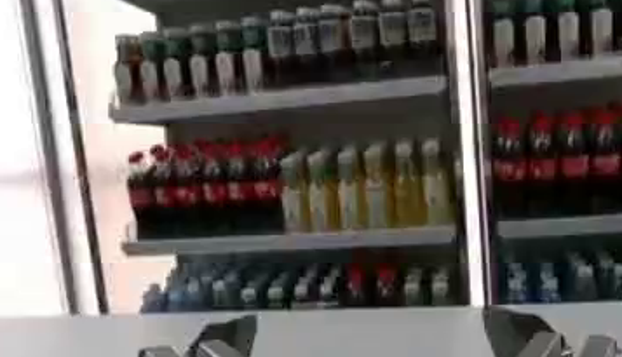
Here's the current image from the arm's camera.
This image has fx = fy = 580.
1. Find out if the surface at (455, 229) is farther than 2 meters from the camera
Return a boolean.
False
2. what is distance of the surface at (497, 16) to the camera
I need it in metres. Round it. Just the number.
1.3
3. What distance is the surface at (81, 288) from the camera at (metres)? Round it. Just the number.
2.4
